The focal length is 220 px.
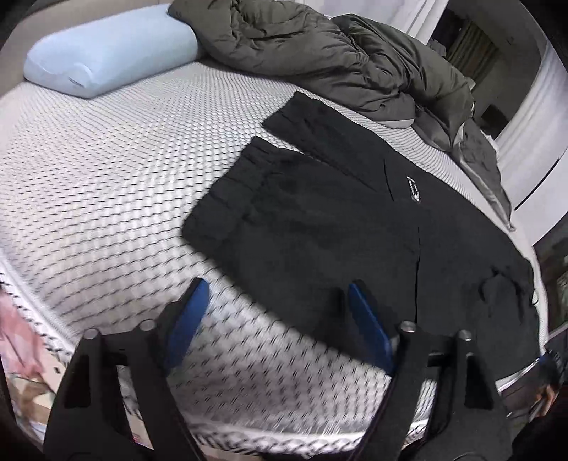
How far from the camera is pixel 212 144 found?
223 millimetres

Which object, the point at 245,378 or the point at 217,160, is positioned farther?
the point at 217,160

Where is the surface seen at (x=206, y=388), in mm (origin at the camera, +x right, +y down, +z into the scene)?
(-37, 84, 90)

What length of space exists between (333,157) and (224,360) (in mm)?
266

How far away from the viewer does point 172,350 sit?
0.065 meters

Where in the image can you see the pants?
[320, 227]

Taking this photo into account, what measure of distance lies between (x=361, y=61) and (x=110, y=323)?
2.145 feet

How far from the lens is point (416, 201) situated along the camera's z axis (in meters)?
0.287

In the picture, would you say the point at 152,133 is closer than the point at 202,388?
No

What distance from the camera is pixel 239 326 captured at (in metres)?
0.118

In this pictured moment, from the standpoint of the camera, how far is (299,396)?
99 millimetres

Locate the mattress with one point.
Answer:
(107, 170)

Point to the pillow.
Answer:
(107, 46)

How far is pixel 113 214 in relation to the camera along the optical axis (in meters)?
0.126

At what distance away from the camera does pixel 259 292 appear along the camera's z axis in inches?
5.26

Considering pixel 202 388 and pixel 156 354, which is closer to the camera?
pixel 156 354

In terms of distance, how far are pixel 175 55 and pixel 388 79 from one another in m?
0.547

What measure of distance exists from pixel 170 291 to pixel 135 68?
0.418 metres

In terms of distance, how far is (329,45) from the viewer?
397mm

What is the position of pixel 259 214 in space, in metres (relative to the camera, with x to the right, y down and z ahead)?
(-0.013, -0.012, 0.167)
